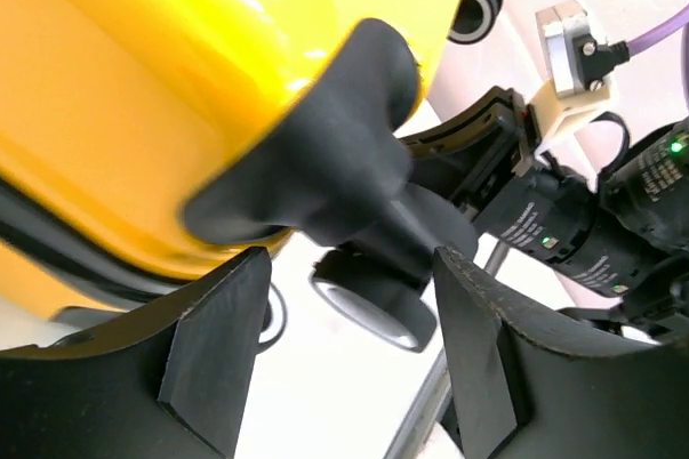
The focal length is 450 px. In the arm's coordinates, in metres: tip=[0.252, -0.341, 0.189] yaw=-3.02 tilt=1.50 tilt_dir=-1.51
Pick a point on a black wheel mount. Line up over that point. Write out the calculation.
Black wheel mount: at (328, 170)
Spot straight below the gripper: (149, 358)
Offset right in the picture ~ -0.024 m, ignoring height (the point only appears right of the landing spot because of the viewpoint)
Offset up in the picture ~ 0.011 m
Picture right, in the arm's axes = (cos(yaw), sin(yaw)) = (cos(-3.02), sin(-3.02)) = (-0.993, -0.121)
Picture up, in the arm's axes = (-sin(yaw), cos(yaw)) = (0.121, -0.993)
Move = offset right * picture right + offset up * picture up = -0.024 * (-0.993, -0.121) + 0.011 * (0.121, -0.993) = (0.025, -0.008) m
Goal = tip + move = (0.252, -0.341) + (0.025, -0.008) = (0.277, -0.349) m
Distance to move = sqrt(0.025**2 + (-0.008)**2) = 0.026 m
Lined up already (within 0.02 m)? 0.026 >= 0.02, so no
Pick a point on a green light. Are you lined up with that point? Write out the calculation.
Green light: at (679, 146)
Spot straight below the gripper: (149, 358)
Offset right in the picture ~ 0.146 m
Offset up in the picture ~ 0.078 m
Picture right, in the arm's axes = (cos(yaw), sin(yaw)) = (cos(-3.02), sin(-3.02)) = (-0.993, -0.121)
Picture up, in the arm's axes = (-sin(yaw), cos(yaw)) = (0.121, -0.993)
Move = offset right * picture right + offset up * picture up = 0.146 * (-0.993, -0.121) + 0.078 * (0.121, -0.993) = (-0.136, -0.095) m
Goal = tip + move = (0.252, -0.341) + (-0.136, -0.095) = (0.116, -0.436) m
Distance to move = sqrt((-0.136)**2 + (-0.095)**2) = 0.166 m
Lined up (within 0.02 m)? 0.166 >= 0.02, so no
